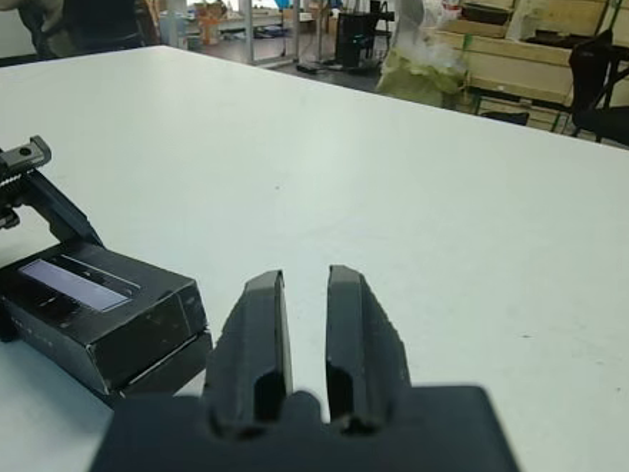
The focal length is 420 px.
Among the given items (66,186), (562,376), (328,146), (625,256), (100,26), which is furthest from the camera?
(100,26)

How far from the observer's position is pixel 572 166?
19.14 inches

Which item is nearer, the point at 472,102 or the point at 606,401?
the point at 606,401

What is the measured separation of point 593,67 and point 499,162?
193.7cm

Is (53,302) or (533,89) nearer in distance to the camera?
(53,302)

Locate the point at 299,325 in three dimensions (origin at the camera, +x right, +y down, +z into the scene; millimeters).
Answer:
(-8, 49, 230)

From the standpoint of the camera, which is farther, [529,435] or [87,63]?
[87,63]

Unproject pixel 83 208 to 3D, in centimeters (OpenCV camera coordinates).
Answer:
(-17.9, -2.1, 33.4)

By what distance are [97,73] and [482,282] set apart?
0.741 meters

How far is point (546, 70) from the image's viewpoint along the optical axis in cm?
231.3

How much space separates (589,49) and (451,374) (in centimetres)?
224.5

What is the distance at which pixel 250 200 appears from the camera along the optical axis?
36.1cm

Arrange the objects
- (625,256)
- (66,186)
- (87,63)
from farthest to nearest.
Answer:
(87,63) > (66,186) > (625,256)

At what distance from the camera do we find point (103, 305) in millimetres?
184

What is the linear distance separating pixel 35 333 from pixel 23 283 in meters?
0.031

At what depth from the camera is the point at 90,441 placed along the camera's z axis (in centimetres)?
16.2

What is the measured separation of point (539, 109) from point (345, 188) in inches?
94.50

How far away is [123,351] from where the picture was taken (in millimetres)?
172

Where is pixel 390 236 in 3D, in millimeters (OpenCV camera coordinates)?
(58, 1, 322)

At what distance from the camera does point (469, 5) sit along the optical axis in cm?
261.9

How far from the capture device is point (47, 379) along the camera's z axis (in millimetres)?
188

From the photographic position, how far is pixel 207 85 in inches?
28.60

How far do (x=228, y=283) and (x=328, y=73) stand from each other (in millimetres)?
3812
